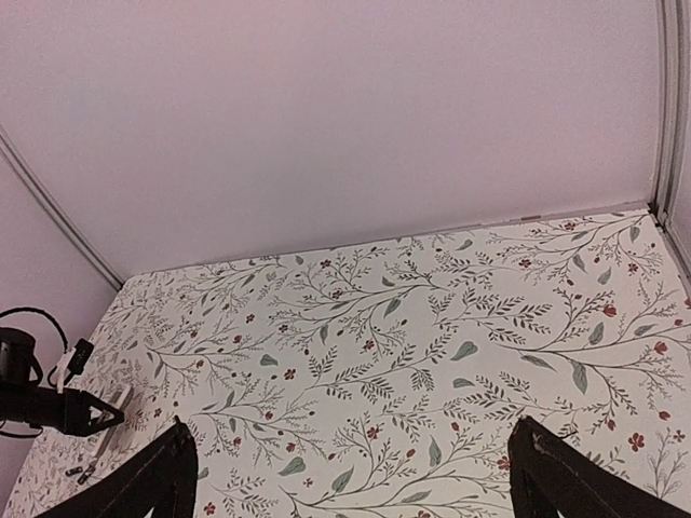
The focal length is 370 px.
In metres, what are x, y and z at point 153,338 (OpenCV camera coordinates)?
(-0.363, 0.153, 0.617)

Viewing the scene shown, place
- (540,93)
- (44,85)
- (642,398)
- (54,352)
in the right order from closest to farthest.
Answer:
(642,398)
(540,93)
(44,85)
(54,352)

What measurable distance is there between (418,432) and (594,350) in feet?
0.659

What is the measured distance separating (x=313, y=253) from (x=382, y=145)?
225 mm

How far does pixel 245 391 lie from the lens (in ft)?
1.483

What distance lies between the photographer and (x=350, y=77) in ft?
1.351

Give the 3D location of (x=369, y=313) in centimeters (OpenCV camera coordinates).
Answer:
(2.9, 7.3, 47.2)

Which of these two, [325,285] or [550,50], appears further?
[325,285]

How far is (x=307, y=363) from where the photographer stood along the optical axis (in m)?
0.452

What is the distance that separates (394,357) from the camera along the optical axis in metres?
0.409

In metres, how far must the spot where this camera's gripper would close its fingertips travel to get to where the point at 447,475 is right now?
0.263

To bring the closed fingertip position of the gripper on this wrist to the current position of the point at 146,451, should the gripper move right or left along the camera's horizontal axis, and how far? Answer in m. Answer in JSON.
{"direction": "left", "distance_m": 0.051}

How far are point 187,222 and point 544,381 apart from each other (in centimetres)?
63.6

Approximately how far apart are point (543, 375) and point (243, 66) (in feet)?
1.659

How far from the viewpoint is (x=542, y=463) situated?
7.2cm

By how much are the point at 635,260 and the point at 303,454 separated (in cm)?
45.2

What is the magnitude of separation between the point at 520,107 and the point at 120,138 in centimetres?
63.1

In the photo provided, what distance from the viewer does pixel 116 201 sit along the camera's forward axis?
2.162 ft

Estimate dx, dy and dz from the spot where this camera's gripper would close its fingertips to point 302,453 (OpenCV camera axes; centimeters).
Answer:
(-4.9, 16.2, 26.7)

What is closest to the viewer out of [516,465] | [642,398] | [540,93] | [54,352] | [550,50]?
[516,465]

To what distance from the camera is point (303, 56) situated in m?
0.403

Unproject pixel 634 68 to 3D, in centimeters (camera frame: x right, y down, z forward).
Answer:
(34.6, -22.7, 30.8)

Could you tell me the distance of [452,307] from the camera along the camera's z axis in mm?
428

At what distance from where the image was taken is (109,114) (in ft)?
1.673

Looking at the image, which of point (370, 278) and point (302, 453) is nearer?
point (302, 453)

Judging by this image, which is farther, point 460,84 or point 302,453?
point 460,84

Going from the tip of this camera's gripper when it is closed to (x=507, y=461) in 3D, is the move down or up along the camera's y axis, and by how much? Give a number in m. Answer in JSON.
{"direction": "down", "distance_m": 0.133}
